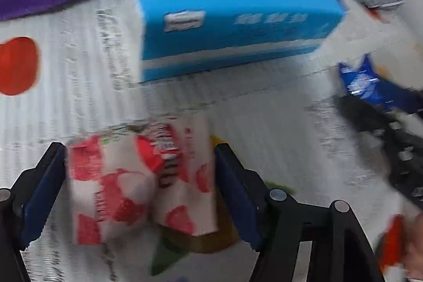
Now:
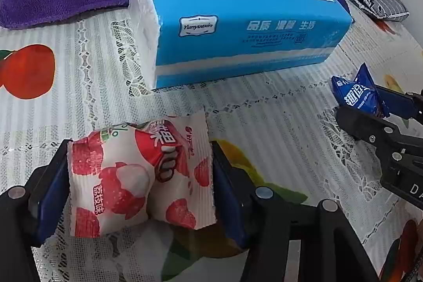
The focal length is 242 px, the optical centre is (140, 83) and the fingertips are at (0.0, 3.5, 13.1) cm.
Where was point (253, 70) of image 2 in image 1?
[241, 60]
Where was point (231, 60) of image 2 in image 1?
[219, 52]
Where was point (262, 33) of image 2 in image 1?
[252, 26]
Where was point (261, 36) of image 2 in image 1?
[250, 29]
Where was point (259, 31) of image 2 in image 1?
[248, 24]
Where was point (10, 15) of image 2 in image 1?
out of view
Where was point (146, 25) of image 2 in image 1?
[132, 18]
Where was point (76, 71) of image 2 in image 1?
[61, 65]
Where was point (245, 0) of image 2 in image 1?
out of view
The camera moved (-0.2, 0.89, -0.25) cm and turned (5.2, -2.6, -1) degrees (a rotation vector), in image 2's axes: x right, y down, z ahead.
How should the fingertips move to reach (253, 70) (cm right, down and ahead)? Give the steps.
Same point in image 1: (241, 60)
Lens distortion: noticeable, but triangulation still works here
With the camera's turn undone = (241, 60) rotated by (-5.2, 2.6, 1) degrees = (254, 84)
Disparity in y = 84 - 70 = 14 px
Pixels from centre = 84 - 83 = 1 px
Depth = (focal length * move down - pixels from centre * move ahead) / disparity = (242 * 0.89 - 1 * (-0.25)) / 14 = (215.38 - (-0.25)) / 14 = 215.63 / 14 = 15.4 cm
Right of the camera ≈ 7.9 cm
Down from the camera ≈ -1.0 cm
Offset = (right, down, depth) - fingertips = (7.9, -1.0, 15.4) - (0.0, 3.5, 13.1) = (7.9, -4.5, 2.3) cm
If I closed now, would that point be between the fingertips? no
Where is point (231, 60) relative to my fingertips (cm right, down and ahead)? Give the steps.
Same point in image 1: (219, 52)
Lens distortion: small
With the camera's turn undone = (219, 52) rotated by (-5.2, 2.6, 1) degrees = (231, 75)
Disparity in y = 75 - 60 = 15 px
Pixels from centre = 75 - 83 = -8 px
Depth = (focal length * move down - pixels from centre * move ahead) / disparity = (242 * 0.89 - (-8) * (-0.25)) / 15 = (215.38 - 2) / 15 = 213.38 / 15 = 14.2 cm
Right of the camera ≈ 5.7 cm
Down from the camera ≈ -1.5 cm
Offset = (right, down, depth) - fingertips = (5.7, -1.5, 14.2) - (0.0, 3.5, 13.1) = (5.7, -5.0, 1.1) cm
If I closed now, would that point be between the fingertips? no
